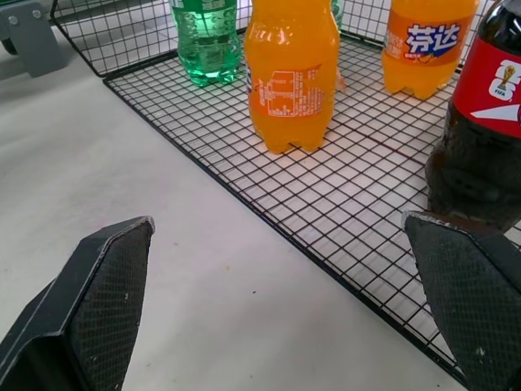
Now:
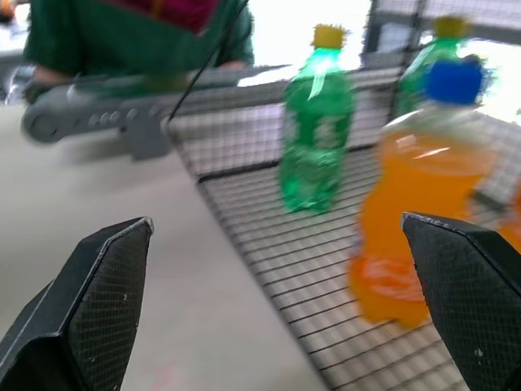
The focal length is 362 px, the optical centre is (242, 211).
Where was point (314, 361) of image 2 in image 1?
[236, 188]
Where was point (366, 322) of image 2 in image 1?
[274, 154]
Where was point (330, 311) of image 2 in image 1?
[245, 152]
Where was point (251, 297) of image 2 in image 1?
[173, 157]
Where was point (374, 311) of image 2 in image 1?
[276, 140]
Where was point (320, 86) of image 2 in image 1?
out of view
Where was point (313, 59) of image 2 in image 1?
out of view
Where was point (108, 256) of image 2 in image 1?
on the gripper
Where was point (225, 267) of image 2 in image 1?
[145, 141]
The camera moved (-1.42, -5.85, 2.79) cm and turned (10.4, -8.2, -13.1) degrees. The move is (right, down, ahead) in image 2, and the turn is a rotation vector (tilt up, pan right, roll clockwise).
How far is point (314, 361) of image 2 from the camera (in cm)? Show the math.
In image 1: (236, 188)
Lens distortion: small
Without the rotation = (236, 188) rotated by (-10.4, 8.2, 13.1) degrees = (286, 259)
Parallax in y = 259 − 361 = -102 px
Pixels from centre = 259 − 211 = 48 px
Depth = (focal length × move down − pixels from centre × move ahead) ÷ parallax = (362 × (-5.85) − 48 × 2.79) ÷ (-102) = (-2117.7 − 133.92) ÷ (-102) = -2251.62 ÷ (-102) = 22.1 cm
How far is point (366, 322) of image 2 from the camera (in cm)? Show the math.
In image 1: (274, 154)
Lens distortion: small
Without the rotation = (274, 154) rotated by (-10.4, 8.2, 13.1) degrees = (331, 234)
Parallax in y = 234 − 322 = -88 px
Pixels from centre = 234 − 211 = 23 px
Depth = (focal length × move down − pixels from centre × move ahead) ÷ parallax = (362 × (-5.85) − 23 × 2.79) ÷ (-88) = (-2117.7 − 64.17) ÷ (-88) = -2181.87 ÷ (-88) = 24.8 cm
